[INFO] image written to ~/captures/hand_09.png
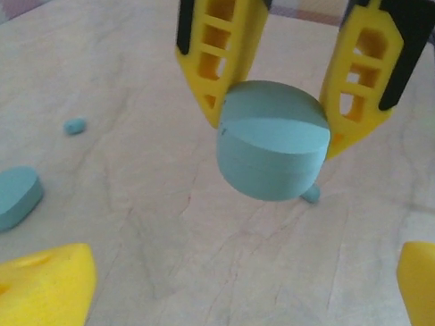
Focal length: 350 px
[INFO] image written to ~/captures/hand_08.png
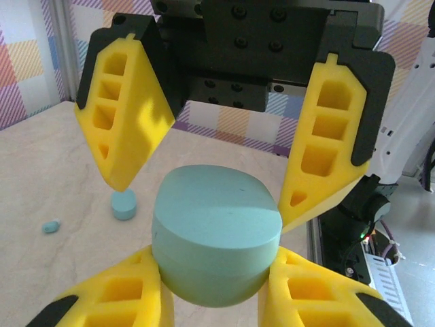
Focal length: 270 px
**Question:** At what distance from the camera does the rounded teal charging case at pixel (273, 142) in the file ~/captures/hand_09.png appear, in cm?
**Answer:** about 11.2 centimetres

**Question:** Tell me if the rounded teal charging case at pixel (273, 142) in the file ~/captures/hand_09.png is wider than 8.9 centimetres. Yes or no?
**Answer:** no

